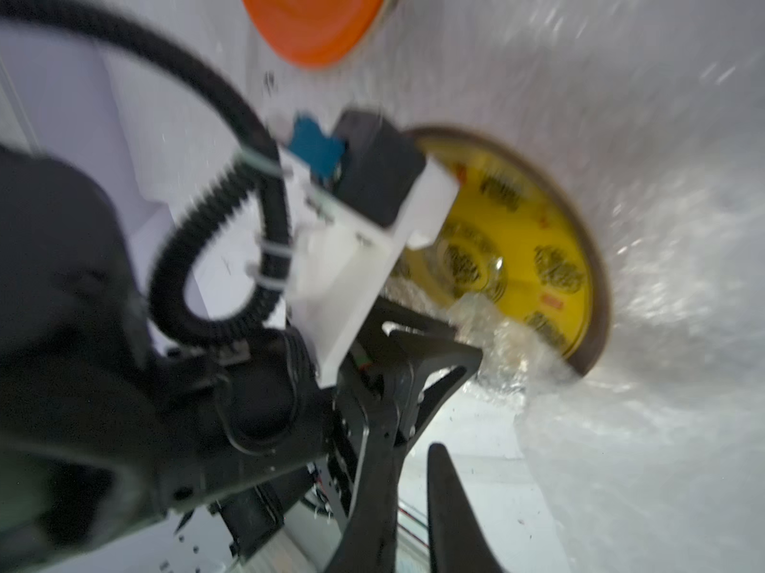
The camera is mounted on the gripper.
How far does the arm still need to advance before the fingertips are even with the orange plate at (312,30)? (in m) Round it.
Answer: Approximately 0.17 metres
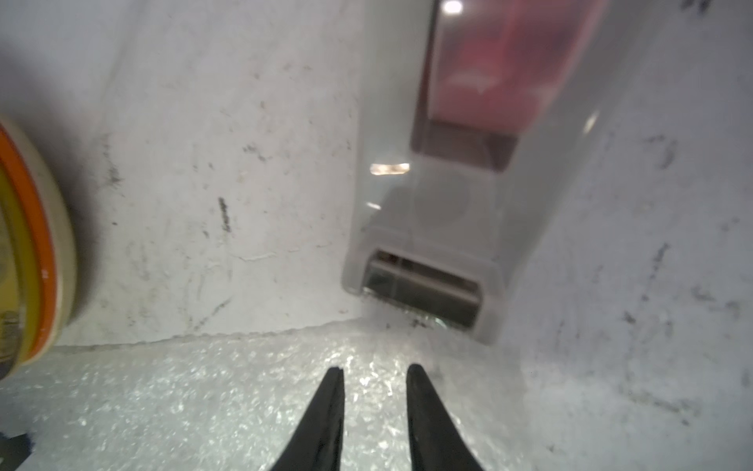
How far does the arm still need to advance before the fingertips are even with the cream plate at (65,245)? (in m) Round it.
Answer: Approximately 0.06 metres
